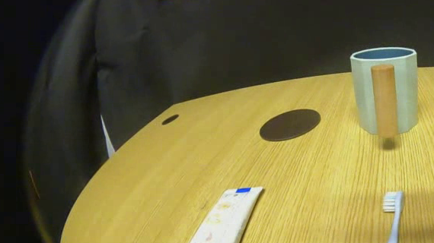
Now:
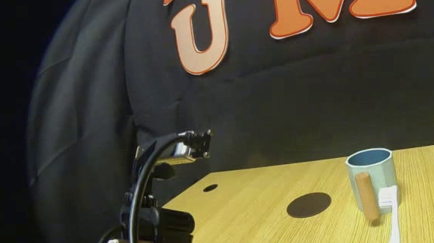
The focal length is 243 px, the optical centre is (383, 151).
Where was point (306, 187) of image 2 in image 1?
[286, 105]
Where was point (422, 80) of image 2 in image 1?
out of view
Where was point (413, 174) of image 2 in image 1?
[425, 92]
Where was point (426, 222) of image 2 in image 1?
out of view
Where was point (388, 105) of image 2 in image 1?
[395, 18]
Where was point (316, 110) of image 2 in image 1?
[305, 20]
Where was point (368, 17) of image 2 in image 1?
out of view
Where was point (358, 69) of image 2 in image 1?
out of view
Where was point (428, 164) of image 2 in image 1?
out of view
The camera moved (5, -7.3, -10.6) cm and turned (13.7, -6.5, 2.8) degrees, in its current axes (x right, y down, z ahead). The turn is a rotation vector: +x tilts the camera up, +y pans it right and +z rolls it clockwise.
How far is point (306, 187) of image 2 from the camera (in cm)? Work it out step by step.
In image 1: (286, 105)
Lens distortion: too large to triangulate
Depth by eye ≈ 52.8 cm
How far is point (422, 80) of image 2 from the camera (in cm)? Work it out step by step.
In image 1: out of view, so can't triangulate
Depth by eye ≈ 54.3 cm
